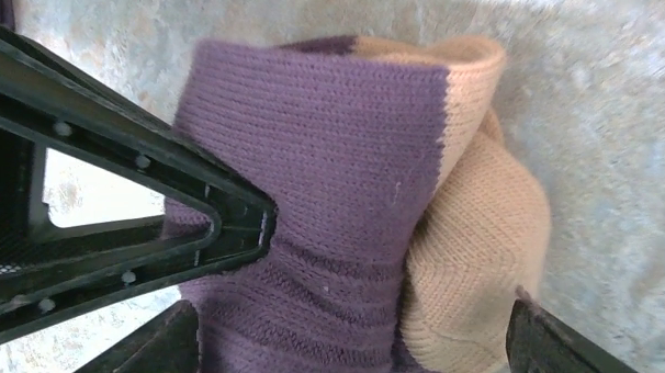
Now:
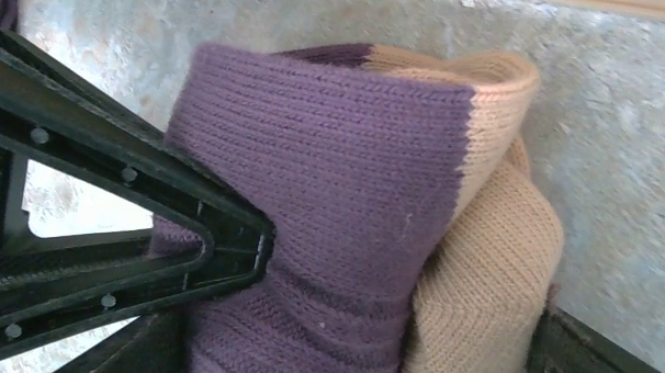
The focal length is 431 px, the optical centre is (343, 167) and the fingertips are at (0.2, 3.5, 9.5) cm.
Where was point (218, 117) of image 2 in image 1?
[222, 107]
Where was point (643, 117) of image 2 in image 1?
[593, 77]
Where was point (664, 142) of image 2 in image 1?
[612, 96]
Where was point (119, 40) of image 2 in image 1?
[115, 40]
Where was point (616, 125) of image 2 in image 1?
[570, 85]
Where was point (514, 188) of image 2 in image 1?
[490, 155]
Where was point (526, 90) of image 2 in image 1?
[494, 67]
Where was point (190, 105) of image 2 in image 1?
[195, 97]
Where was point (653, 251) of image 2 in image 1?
[607, 194]
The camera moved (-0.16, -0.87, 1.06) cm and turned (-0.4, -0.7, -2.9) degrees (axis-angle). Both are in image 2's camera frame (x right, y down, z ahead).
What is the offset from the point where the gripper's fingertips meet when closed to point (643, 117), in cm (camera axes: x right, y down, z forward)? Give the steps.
Same point in image 1: (593, 77)
Lens distortion: small
With the camera's turn undone = (593, 77) rotated by (0.4, 0.7, 2.9) degrees = (605, 86)
Disparity in x = 605 − 643 = -38 px
Pixels from centre = 605 − 343 = 262 px
Depth = (focal length × move right − pixels from centre × move ahead) / disparity = (431 × (-0.16) − 262 × 1.06) / (-38) = (-68.96 − 277.72) / (-38) = -346.68 / (-38) = 9.1 cm
Right of the camera ≈ 6.5 cm
Down from the camera ≈ -1.1 cm
Offset = (right, down, depth) − fingertips = (6.5, -1.1, 9.1) − (0.2, 3.5, 9.5) = (6.3, -4.6, -0.4) cm
Between the fingers? no
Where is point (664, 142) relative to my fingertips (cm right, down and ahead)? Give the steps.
Same point in image 1: (612, 96)
Lens distortion: small
With the camera's turn undone = (612, 96) rotated by (0.4, 0.7, 2.9) degrees = (623, 106)
Disparity in x = 623 − 664 = -41 px
Pixels from centre = 623 − 343 = 280 px
Depth = (focal length × move right − pixels from centre × move ahead) / disparity = (431 × (-0.16) − 280 × 1.06) / (-41) = (-68.96 − 296.8) / (-41) = -365.76 / (-41) = 8.9 cm
Right of the camera = (x − centre x) × depth / focal length = (664 − 343) × 8.9 / 431 = 6.6 cm
Down from the camera = (y − centre y) × depth / focal length = (142 − 167) × 8.9 / 431 = -0.5 cm
Offset = (right, down, depth) − fingertips = (6.6, -0.5, 8.9) − (0.2, 3.5, 9.5) = (6.4, -4.0, -0.6) cm
Between the fingers? no
